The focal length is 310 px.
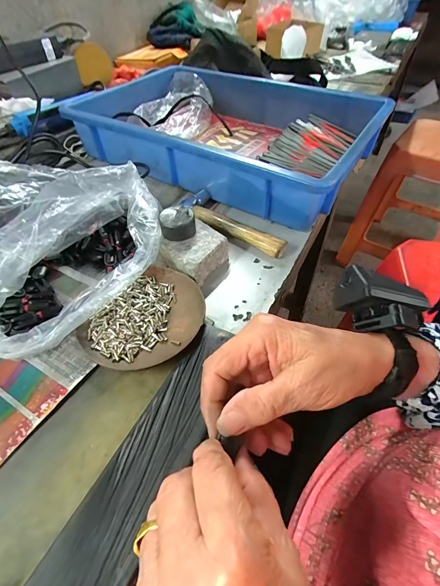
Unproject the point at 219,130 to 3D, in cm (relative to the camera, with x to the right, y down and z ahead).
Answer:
(-0.1, -30.4, 57.2)

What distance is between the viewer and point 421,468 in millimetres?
210

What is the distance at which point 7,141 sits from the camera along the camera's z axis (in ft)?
1.620

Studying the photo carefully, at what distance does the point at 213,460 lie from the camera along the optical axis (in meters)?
0.145

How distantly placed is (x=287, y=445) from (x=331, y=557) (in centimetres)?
9.2

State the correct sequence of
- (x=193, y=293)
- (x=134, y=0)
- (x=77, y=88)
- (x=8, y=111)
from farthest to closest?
(x=134, y=0), (x=77, y=88), (x=8, y=111), (x=193, y=293)

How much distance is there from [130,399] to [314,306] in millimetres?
978

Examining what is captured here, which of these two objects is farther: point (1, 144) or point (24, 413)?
point (1, 144)

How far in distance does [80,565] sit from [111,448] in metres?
0.063

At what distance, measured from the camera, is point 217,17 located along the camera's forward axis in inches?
34.94

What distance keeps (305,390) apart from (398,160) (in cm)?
104.6

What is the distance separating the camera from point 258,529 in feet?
0.401

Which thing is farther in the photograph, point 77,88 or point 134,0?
point 134,0

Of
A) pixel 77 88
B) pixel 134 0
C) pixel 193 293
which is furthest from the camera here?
pixel 134 0

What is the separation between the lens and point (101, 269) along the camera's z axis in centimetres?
34.5

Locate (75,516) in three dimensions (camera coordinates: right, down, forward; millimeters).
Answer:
(-89, 138, 188)

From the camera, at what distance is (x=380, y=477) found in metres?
0.224

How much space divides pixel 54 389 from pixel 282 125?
0.586 m

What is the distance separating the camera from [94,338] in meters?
0.268

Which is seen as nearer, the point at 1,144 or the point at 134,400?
the point at 134,400

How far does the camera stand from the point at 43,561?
17.4 cm

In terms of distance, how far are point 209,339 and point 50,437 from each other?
0.462 feet

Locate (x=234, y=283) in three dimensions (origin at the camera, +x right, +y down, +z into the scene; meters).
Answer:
(0.016, -0.011, 0.329)
